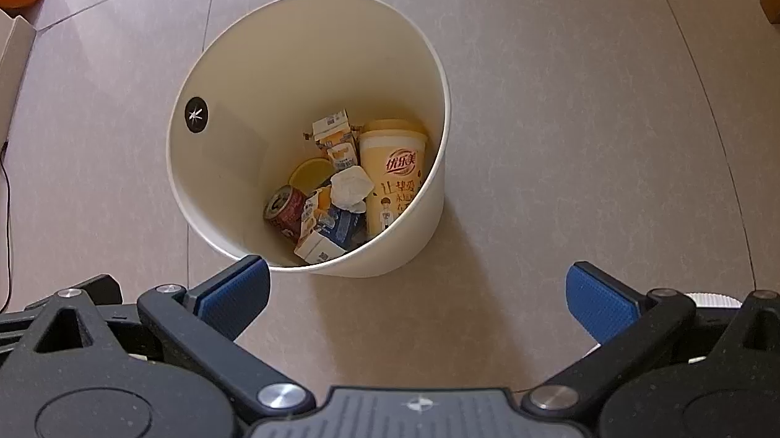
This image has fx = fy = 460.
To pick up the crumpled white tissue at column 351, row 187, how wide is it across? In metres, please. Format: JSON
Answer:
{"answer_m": 0.044}
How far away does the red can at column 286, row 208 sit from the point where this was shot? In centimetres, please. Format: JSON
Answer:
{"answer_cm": 46.7}
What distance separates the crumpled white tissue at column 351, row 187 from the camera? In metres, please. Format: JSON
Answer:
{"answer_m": 0.475}
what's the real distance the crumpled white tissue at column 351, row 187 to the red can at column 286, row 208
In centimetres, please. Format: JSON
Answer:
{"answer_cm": 7.3}
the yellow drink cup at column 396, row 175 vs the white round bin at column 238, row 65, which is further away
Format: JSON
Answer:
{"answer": "yellow drink cup"}
